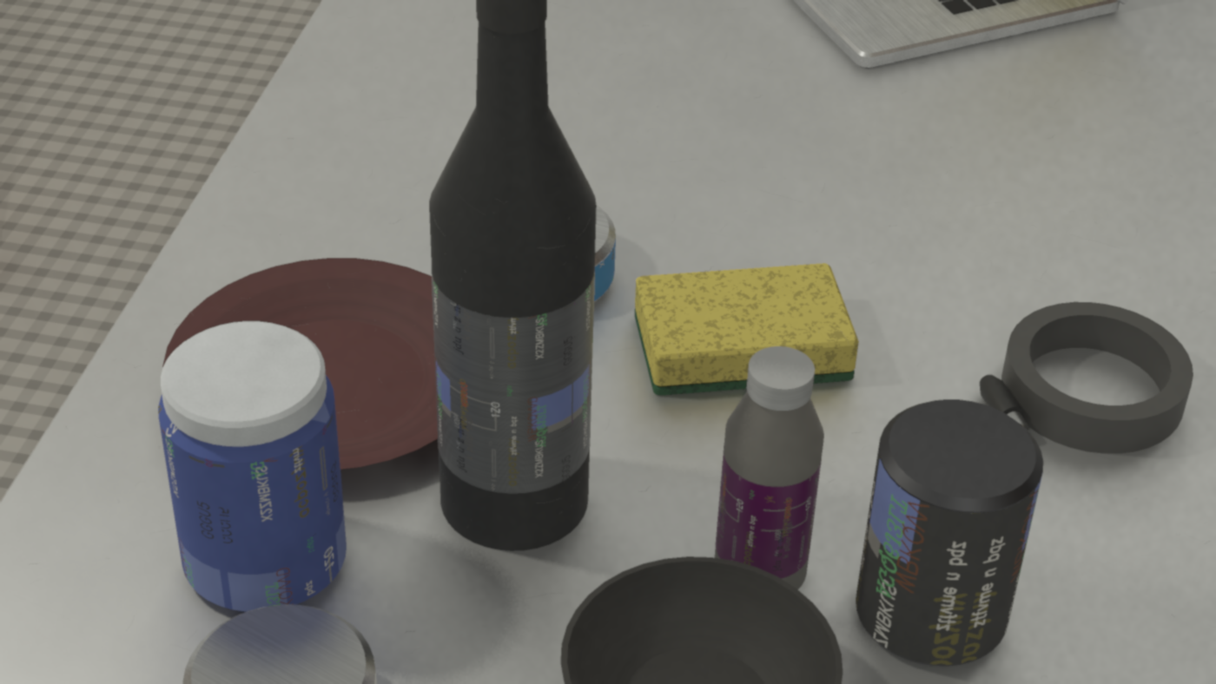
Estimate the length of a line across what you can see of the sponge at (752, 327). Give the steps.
Real size ≈ 11.6 cm
Edge pixels: (639, 336), (850, 320)
Apparent size = sqrt((850 - 639)^2 + (336 - 320)^2) = 212 px
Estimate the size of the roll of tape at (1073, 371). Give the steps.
Real size ≈ 9.7 cm
Edge pixels: (1005, 355), (1187, 400)
Apparent size = sqrt((1187 - 1005)^2 + (400 - 355)^2) = 187 px
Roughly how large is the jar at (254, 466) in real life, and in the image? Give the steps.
Real size ≈ 13.6 cm
Edge pixels: (234, 323), (274, 605)
Apparent size = sqrt((274 - 234)^2 + (605 - 323)^2) = 285 px
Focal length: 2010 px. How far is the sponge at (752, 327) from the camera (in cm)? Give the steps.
Depth = focal length * real size / apparent size = 2010 * 11.6 / 212 = 110.0 cm
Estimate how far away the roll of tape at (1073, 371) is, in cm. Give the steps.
Depth = focal length * real size / apparent size = 2010 * 9.7 / 187 = 104.3 cm
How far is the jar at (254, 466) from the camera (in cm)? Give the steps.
Depth = focal length * real size / apparent size = 2010 * 13.6 / 285 = 95.9 cm
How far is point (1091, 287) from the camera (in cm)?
117.7
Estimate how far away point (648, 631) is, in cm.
94.7
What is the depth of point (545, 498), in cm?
98.3
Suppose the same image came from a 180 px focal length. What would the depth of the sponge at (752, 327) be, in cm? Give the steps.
Depth = focal length * real size / apparent size = 180 * 11.6 / 212 = 9.8 cm
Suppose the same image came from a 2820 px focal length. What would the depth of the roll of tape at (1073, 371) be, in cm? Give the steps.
Depth = focal length * real size / apparent size = 2820 * 9.7 / 187 = 146.3 cm
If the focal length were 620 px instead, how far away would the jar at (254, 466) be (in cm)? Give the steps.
Depth = focal length * real size / apparent size = 620 * 13.6 / 285 = 29.6 cm
